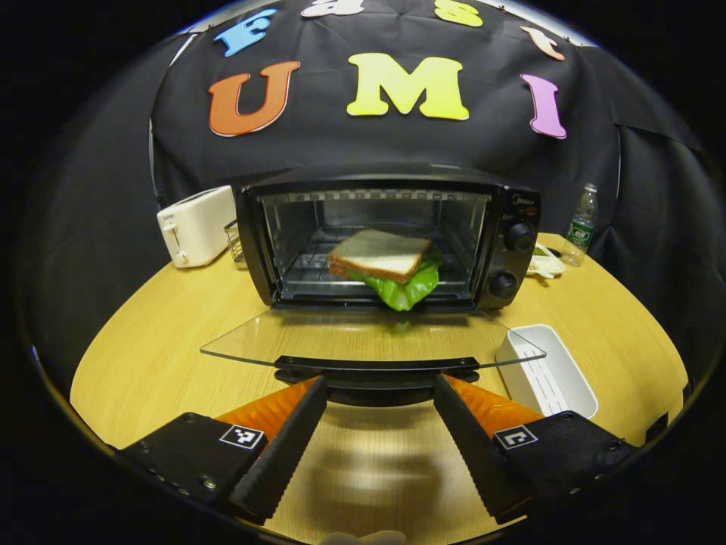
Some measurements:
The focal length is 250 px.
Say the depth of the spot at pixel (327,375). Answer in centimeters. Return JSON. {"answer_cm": 14}
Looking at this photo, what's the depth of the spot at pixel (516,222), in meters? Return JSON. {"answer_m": 0.20}
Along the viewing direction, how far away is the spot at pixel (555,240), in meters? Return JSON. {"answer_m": 0.48}
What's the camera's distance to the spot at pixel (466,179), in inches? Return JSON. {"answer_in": 8}
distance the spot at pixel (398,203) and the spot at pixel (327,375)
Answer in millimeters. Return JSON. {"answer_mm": 367}
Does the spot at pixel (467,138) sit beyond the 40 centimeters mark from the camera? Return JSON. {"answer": true}
